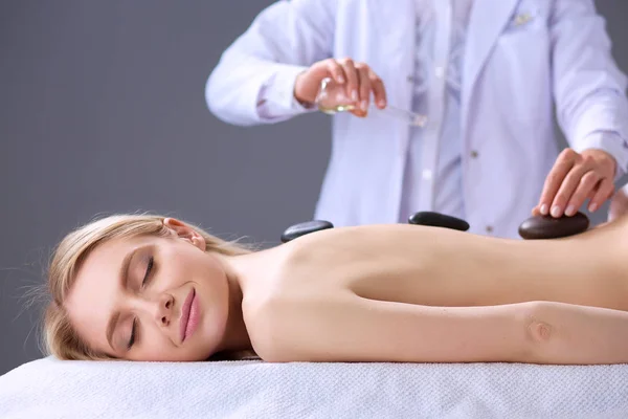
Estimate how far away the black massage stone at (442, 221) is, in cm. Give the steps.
Endpoints: (409, 217), (469, 225)
Physical size ≈ 6.7 cm
Size in pixels = sqrt((469 - 409)^2 + (225 - 217)^2) = 61 px
Focal length ≈ 1430 px
Distance from the camera = focal length * physical size / size in pixels = 1430 * 6.7 / 61 = 157.1 cm
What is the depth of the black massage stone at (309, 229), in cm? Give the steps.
Endpoints: (280, 238), (331, 223)
Physical size ≈ 5.9 cm
Size in pixels = sqrt((331 - 280)^2 + (238 - 223)^2) = 53 px
Distance from the camera = focal length * physical size / size in pixels = 1430 * 5.9 / 53 = 159.2 cm
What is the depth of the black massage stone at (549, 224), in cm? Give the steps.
Endpoints: (518, 229), (589, 224)
Physical size ≈ 7.9 cm
Size in pixels = sqrt((589 - 518)^2 + (229 - 224)^2) = 71 px
Distance from the camera = focal length * physical size / size in pixels = 1430 * 7.9 / 71 = 159.1 cm
